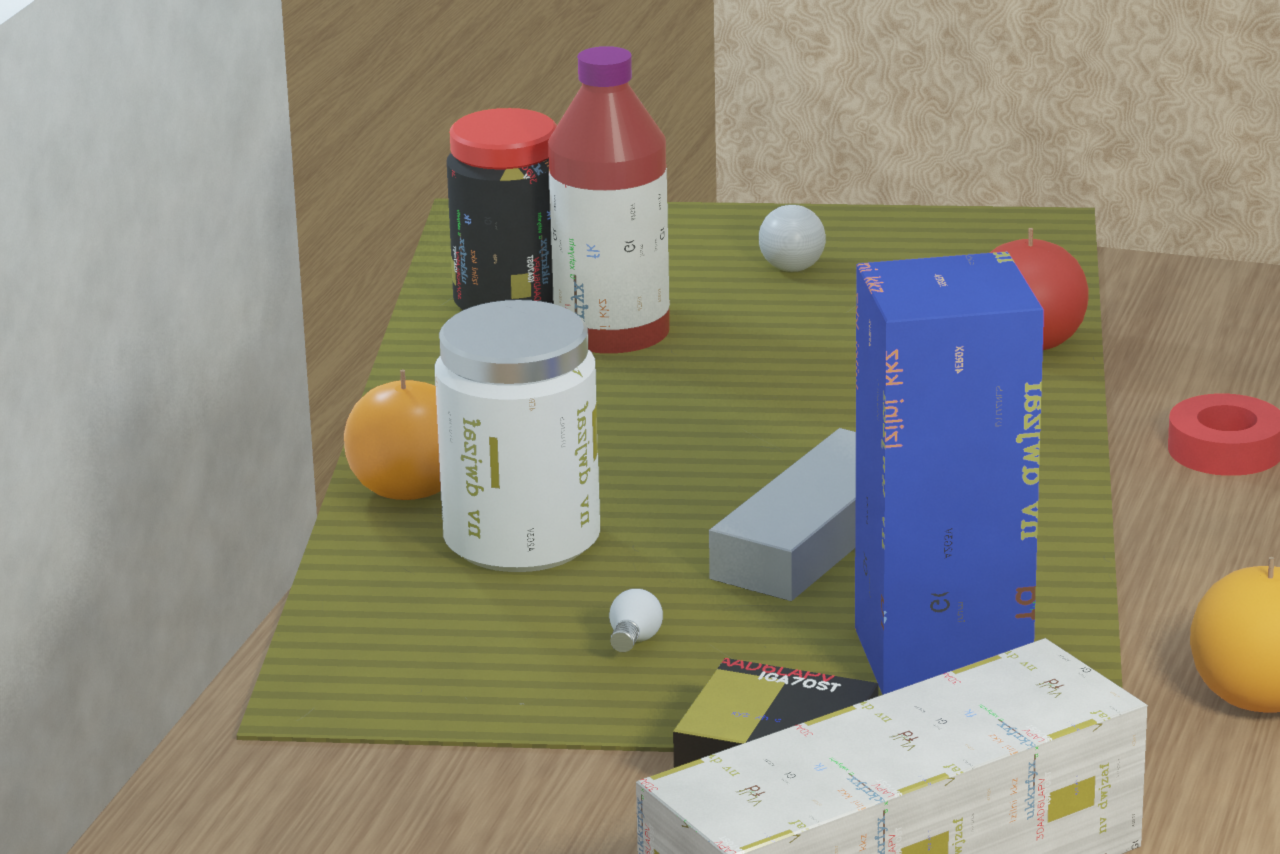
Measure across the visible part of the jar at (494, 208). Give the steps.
Physical size ≈ 5.9 cm
Endpoints: (449, 208), (550, 210)
Size in the image = sqrt((550 - 449)^2 + (210 - 208)^2) = 101 px
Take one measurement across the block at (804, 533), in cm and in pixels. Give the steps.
Physical size ≈ 5.6 cm
Endpoints: (767, 485), (831, 567)
Size in the image = sqrt((831 - 767)^2 + (567 - 485)^2) = 104 px
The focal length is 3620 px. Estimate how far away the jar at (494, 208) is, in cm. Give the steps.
Distance = focal length * physical size / size in the image = 3620 * 5.9 / 101 = 211.5 cm
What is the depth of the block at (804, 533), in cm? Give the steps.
Distance = focal length * physical size / size in the image = 3620 * 5.6 / 104 = 194.9 cm
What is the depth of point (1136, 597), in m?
1.795
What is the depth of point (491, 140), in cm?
206.0
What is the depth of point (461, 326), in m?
1.811
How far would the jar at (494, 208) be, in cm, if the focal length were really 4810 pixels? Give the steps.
Distance = focal length * physical size / size in the image = 4810 * 5.9 / 101 = 281.0 cm
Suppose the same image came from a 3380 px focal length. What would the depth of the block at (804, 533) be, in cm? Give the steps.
Distance = focal length * physical size / size in the image = 3380 * 5.6 / 104 = 182.0 cm
